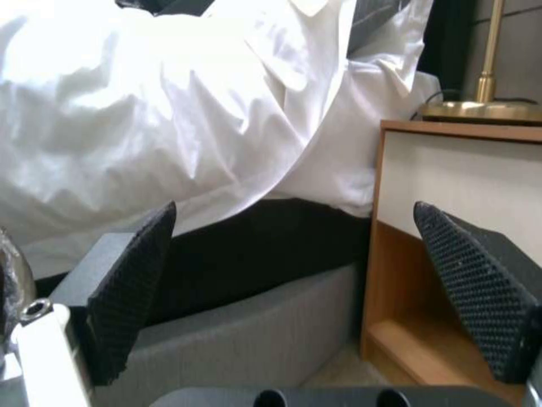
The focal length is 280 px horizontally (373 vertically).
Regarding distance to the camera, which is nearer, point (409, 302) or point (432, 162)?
point (432, 162)

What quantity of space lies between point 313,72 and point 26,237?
37.7 cm

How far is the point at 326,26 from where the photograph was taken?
1.297 feet

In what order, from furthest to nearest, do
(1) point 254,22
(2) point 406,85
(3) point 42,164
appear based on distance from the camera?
(2) point 406,85 > (1) point 254,22 > (3) point 42,164

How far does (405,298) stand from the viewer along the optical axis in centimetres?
71.5

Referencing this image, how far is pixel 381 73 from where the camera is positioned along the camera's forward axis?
0.566m

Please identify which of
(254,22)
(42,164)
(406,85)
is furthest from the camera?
(406,85)

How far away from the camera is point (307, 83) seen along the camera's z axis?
0.412 metres

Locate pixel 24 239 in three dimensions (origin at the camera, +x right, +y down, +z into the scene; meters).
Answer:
(-0.242, 0.026, 0.266)

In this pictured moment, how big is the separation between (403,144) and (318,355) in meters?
0.381

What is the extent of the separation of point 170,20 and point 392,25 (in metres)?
0.468

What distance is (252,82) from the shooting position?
390 mm

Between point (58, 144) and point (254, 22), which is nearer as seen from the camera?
point (58, 144)

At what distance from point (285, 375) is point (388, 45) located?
56.2 centimetres

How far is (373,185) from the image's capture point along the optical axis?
58.8 cm

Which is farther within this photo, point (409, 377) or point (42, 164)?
point (409, 377)

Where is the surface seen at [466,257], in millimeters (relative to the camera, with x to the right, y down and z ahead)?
(65, 13, 90)

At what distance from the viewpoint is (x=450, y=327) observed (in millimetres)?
688

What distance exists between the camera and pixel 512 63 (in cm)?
63.0

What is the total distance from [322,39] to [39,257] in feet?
1.320

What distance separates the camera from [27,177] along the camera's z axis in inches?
9.83

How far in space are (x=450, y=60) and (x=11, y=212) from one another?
0.855 m

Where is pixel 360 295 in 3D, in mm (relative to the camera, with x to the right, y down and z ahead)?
(225, 175, 694)
